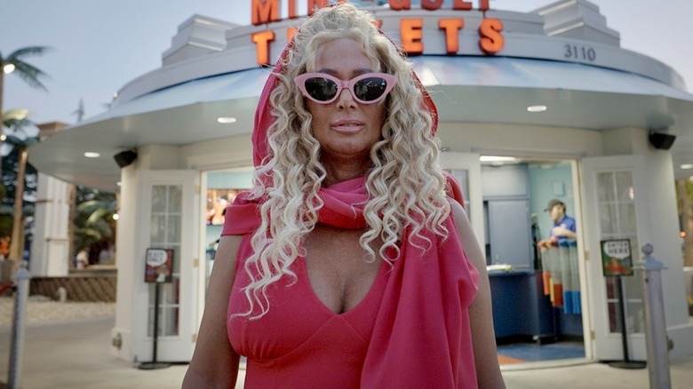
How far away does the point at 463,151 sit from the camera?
5824 millimetres

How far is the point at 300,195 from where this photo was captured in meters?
0.97

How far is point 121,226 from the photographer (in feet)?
23.7

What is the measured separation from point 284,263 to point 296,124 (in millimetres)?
319

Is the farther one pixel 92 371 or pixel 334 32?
pixel 92 371

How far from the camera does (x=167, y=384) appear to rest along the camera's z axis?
523cm

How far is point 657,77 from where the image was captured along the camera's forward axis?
648cm

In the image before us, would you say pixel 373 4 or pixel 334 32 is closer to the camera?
pixel 334 32

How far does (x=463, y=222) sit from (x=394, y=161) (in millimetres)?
191

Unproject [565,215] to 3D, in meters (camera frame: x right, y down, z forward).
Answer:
(3.21, 0.31, 7.48)

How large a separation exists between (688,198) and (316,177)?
848 inches

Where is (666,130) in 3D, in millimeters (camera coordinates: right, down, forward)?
(3993, -792, 6363)

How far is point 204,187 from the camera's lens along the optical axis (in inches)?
267

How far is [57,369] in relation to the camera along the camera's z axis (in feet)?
19.6

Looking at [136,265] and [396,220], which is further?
[136,265]

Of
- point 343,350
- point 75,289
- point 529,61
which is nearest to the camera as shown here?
point 343,350

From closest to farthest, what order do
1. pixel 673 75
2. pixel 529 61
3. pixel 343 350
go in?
pixel 343 350 < pixel 529 61 < pixel 673 75

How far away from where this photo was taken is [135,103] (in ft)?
19.9

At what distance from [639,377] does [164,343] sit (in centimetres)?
532

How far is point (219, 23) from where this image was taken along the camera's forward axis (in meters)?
8.00

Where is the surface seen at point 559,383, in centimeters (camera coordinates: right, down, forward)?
(206, 183, 495)

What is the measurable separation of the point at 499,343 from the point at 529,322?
1.69ft

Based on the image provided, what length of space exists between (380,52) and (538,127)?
5530mm
